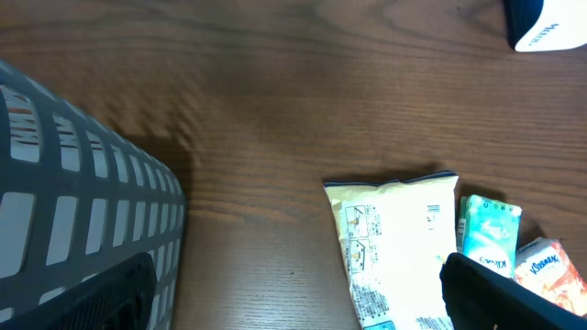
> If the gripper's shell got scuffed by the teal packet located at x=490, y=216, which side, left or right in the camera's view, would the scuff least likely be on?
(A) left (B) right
A
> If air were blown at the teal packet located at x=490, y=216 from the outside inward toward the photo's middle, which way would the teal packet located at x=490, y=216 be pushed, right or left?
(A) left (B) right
A
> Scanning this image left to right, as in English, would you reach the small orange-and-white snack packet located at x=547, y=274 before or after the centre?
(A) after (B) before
A
